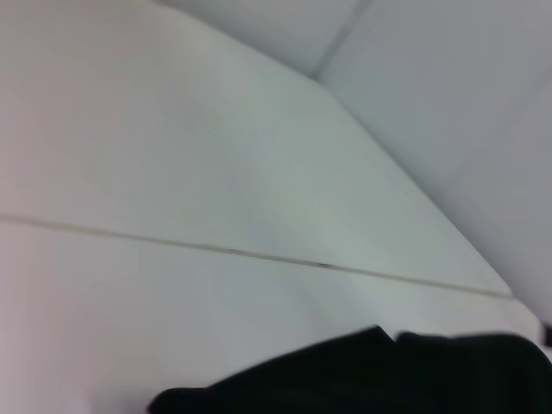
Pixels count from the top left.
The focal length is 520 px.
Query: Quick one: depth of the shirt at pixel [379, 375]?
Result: About 14.8 inches.
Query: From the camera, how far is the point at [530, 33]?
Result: It's about 33.3 inches away.
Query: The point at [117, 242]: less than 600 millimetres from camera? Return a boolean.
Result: true
